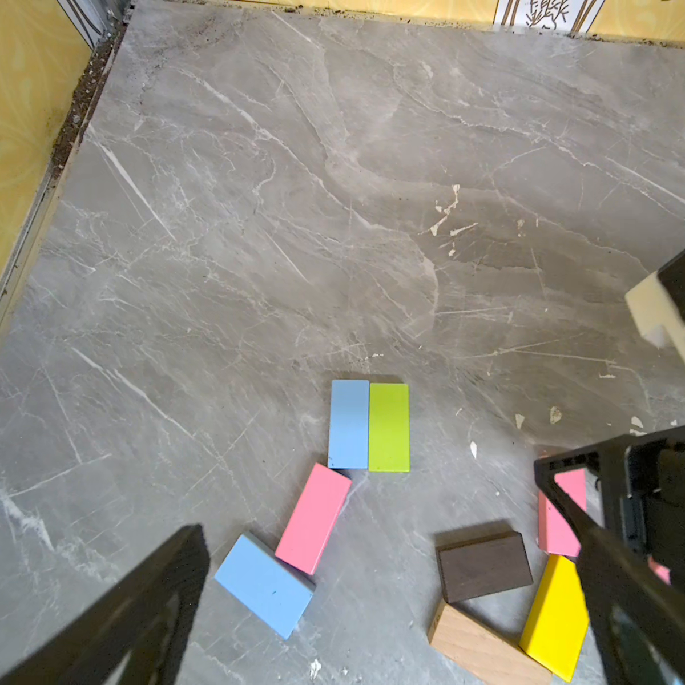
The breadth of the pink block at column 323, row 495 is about 0.028m.
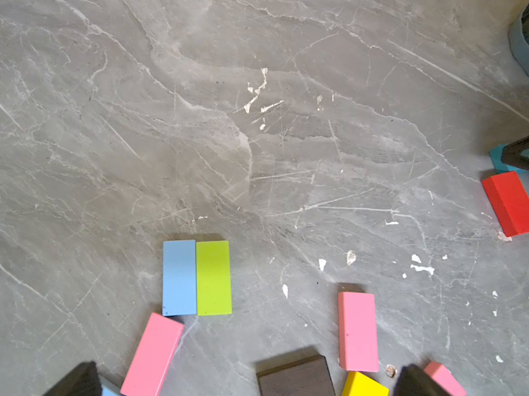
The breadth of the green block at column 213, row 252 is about 0.029m.
